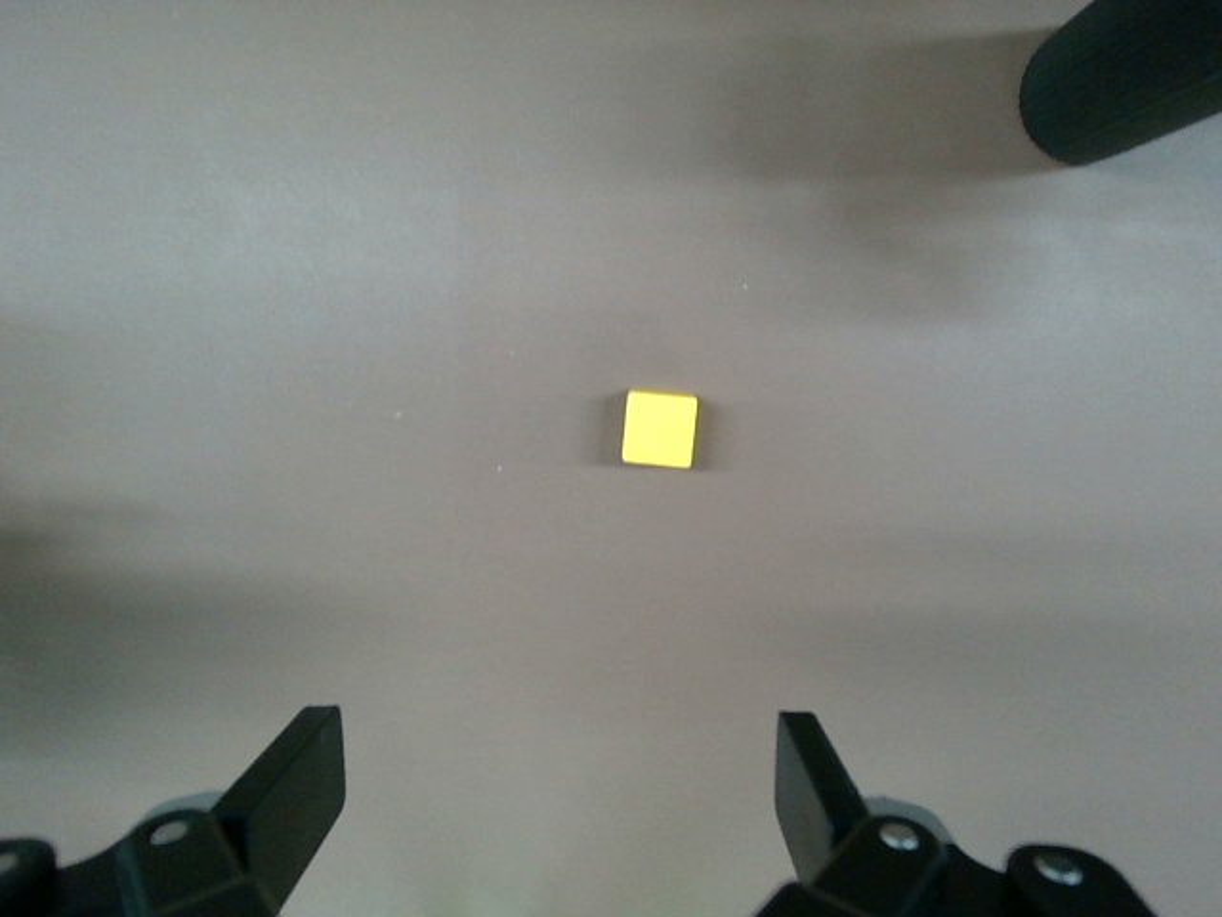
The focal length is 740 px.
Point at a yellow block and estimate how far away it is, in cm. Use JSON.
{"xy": [659, 419], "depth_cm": 52.0}
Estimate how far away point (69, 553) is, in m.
0.613
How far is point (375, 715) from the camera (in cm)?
62.2
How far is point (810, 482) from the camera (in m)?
0.571
